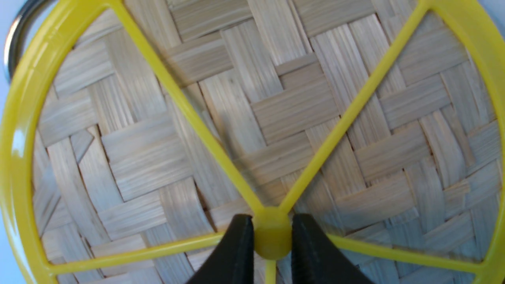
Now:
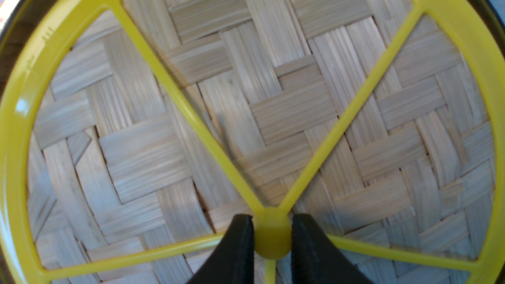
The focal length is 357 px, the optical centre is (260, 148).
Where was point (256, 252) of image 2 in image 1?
moved
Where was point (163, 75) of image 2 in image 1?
moved
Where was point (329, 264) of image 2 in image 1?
on the gripper
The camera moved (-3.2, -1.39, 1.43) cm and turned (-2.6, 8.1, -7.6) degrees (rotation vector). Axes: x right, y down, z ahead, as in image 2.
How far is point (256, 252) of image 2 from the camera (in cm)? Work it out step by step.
Same point in image 1: it moved, so can't triangulate
Depth ≈ 12.8 cm
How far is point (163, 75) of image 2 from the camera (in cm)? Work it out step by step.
Same point in image 1: it moved, so can't triangulate
Depth ≈ 13.0 cm
